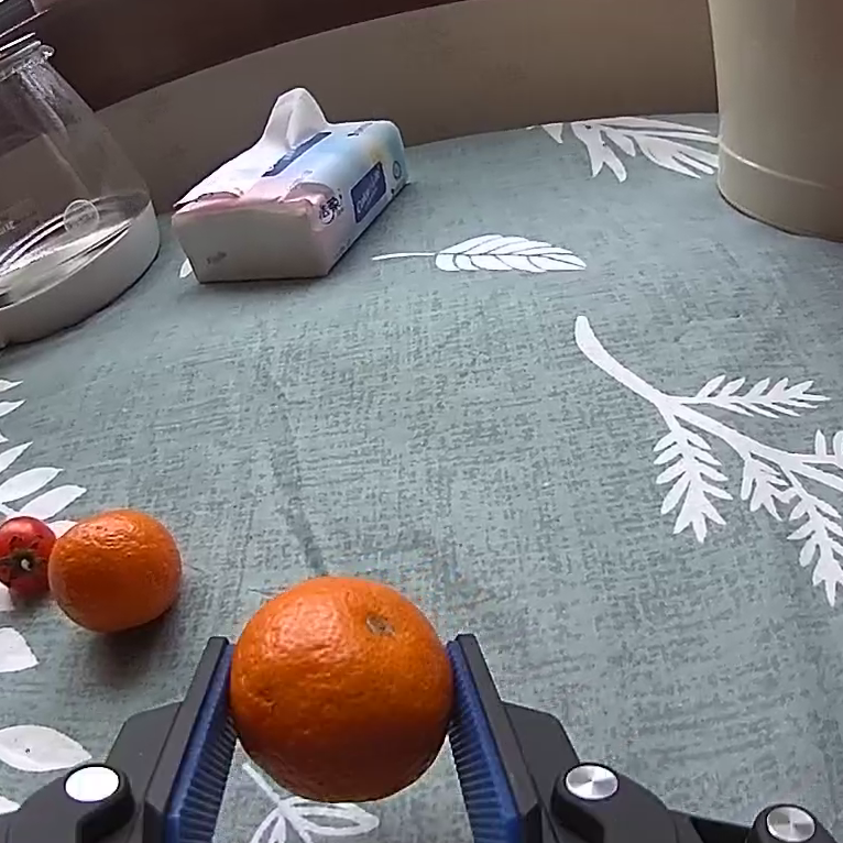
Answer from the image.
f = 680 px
**left or right: which way does the orange at x=343, y=703 go to reach the cherry tomato at x=21, y=551?**
left

**Judging by depth from the camera, is the orange at x=343, y=703 farther or closer than the cherry tomato at x=21, y=551?**
closer

**Looking at the gripper camera image, is the orange at x=343, y=703 wider than 60 mm? Reply YES or NO.**
NO

